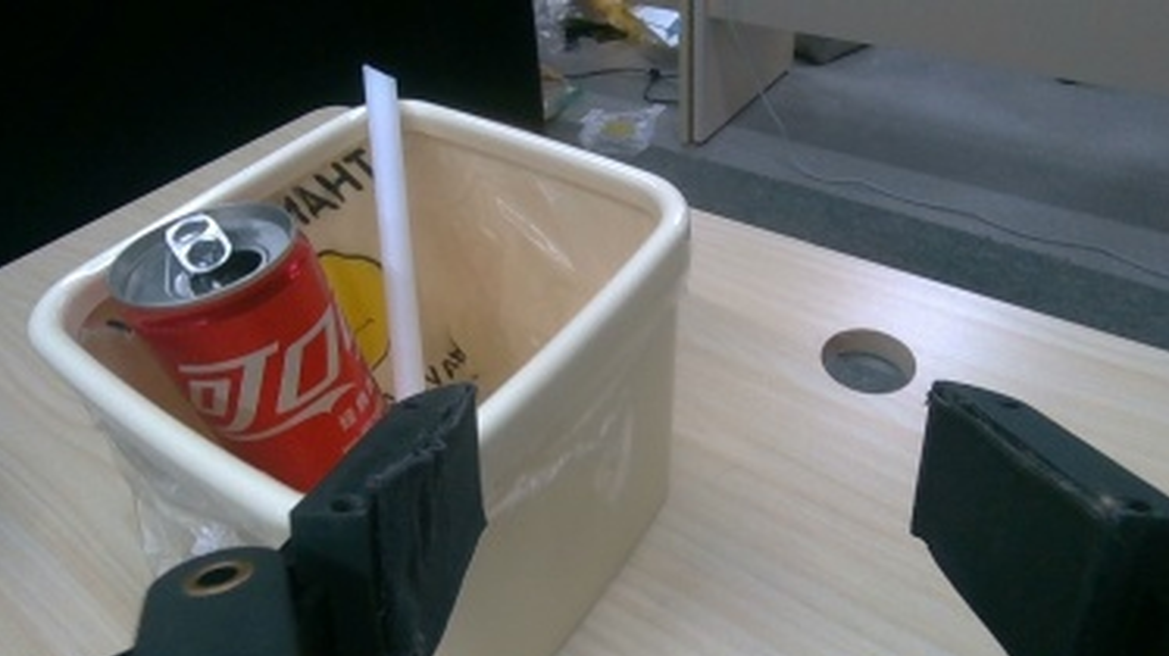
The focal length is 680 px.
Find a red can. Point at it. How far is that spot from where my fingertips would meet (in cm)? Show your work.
Where the fingertips would meet: pixel (690, 414), depth ≈ 11.2 cm
Red can: pixel (217, 282), depth ≈ 20.1 cm
Forward = object depth - fingertip depth = 20.1 - 11.2 = 8.9 cm
Right of the fingertips ≈ -13.3 cm
Down from the fingertips ≈ -3.4 cm
Total distance = √(forward² + right² + down²) = √(8.9² + (-13.3)² + (-3.4)²) = 16.4 cm
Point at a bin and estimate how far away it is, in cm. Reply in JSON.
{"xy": [548, 226], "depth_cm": 26.9}
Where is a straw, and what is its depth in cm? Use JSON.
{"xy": [382, 89], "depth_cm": 25.9}
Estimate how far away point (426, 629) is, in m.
0.08
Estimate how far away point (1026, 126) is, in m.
1.76
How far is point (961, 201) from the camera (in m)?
1.55
